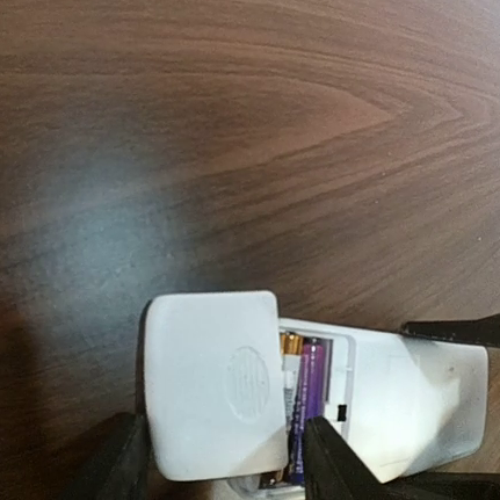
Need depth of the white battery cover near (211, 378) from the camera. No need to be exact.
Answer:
From where the picture was taken, the white battery cover near (211, 378) is about 9 centimeters away.
